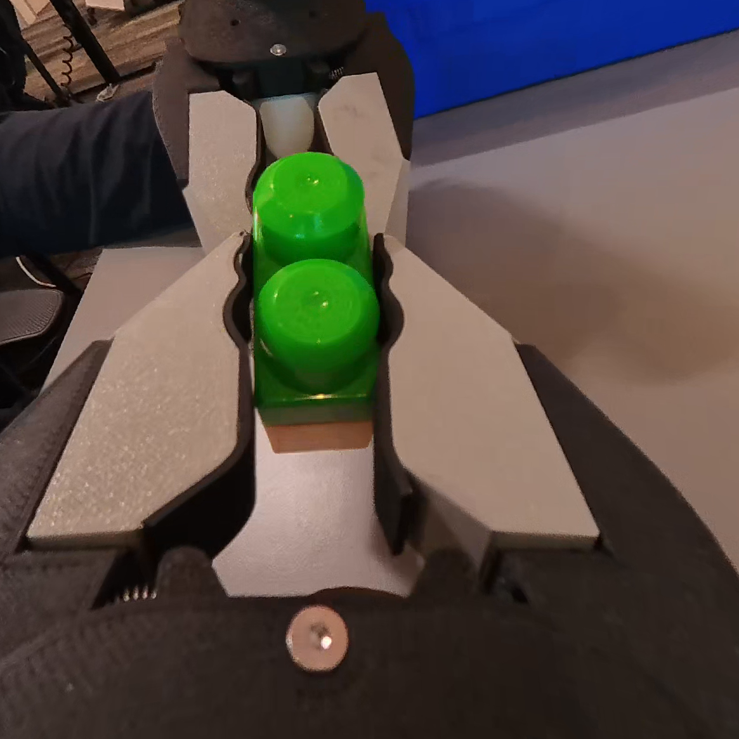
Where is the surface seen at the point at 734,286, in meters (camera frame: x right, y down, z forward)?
(0.137, -0.035, 0.209)

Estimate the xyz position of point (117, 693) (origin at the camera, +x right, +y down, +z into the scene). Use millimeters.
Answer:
(-23, 28, 49)

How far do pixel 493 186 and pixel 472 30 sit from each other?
0.307ft

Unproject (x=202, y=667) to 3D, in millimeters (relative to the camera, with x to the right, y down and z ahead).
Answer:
(-16, 27, 51)

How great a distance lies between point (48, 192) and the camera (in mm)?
316

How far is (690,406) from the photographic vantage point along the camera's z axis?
19.0cm

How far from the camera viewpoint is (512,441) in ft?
0.264

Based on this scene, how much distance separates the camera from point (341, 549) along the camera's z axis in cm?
19.3

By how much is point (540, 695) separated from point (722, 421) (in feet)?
0.542

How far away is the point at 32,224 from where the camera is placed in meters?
0.339

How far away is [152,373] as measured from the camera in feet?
0.276

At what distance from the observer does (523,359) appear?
0.309ft

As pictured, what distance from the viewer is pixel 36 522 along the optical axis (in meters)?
0.063

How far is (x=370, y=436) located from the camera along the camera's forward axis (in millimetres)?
138
